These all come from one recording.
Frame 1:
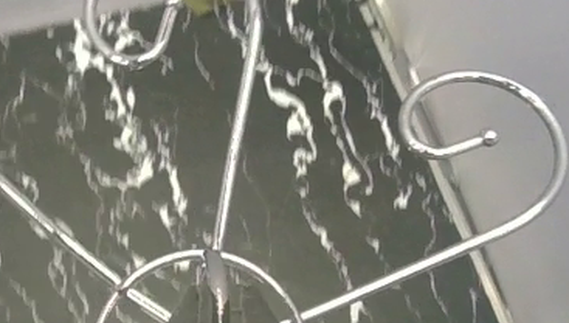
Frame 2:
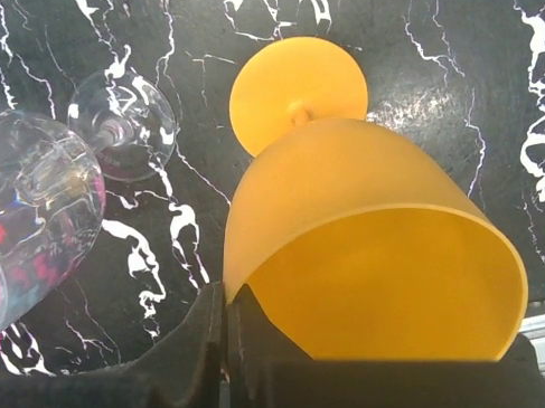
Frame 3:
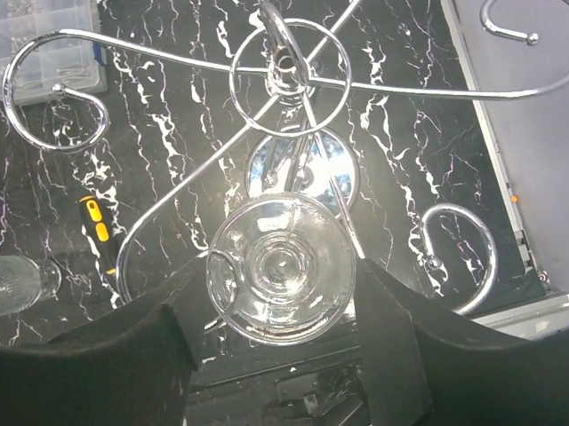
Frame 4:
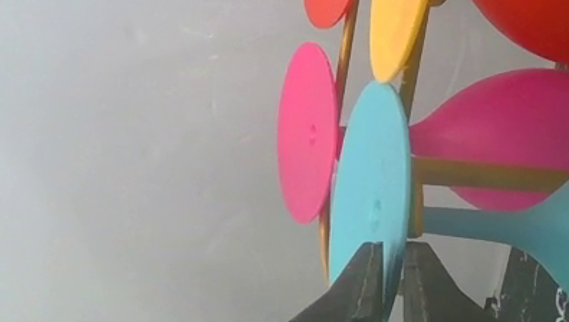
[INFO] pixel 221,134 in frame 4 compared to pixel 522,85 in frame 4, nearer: Pixel 522,85 in frame 4.
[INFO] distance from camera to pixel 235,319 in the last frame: 72.7 centimeters.
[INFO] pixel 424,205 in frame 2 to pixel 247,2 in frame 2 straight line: 19.3 centimeters.
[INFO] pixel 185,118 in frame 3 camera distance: 51.3 centimeters.
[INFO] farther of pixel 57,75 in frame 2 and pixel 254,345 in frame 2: Pixel 57,75 in frame 2.
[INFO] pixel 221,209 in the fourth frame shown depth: 68.0 centimeters.
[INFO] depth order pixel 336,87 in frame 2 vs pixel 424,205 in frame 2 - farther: Pixel 336,87 in frame 2.
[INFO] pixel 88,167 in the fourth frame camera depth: 64.3 centimeters.
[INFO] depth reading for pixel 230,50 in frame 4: 62.8 centimeters.
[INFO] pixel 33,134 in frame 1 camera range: 52.1 centimeters.
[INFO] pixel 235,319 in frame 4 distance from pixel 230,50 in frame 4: 30.4 centimeters.
